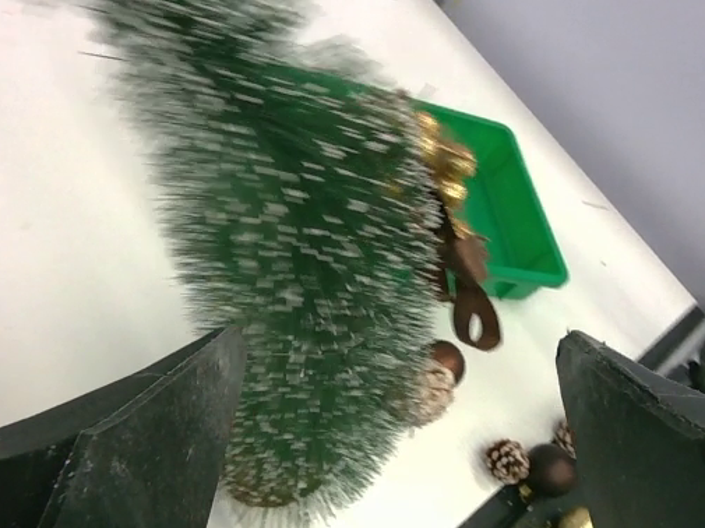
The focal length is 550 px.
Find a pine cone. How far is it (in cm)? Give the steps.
Location: (506, 456)
Endpoints: (497, 441), (518, 483)
Size in pixels = sqrt((518 - 497)^2 + (483 - 441)^2) = 47 px
True size ≈ 4.0 cm
Depth = focal length * true size / size in pixels = 550 * 4.0 / 47 = 46.8 cm
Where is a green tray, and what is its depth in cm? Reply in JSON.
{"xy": [503, 207], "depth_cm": 69.1}
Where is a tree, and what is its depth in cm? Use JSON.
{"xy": [300, 211], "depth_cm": 19.3}
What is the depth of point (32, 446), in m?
0.07
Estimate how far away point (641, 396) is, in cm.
9.6
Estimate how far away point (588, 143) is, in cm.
89.6
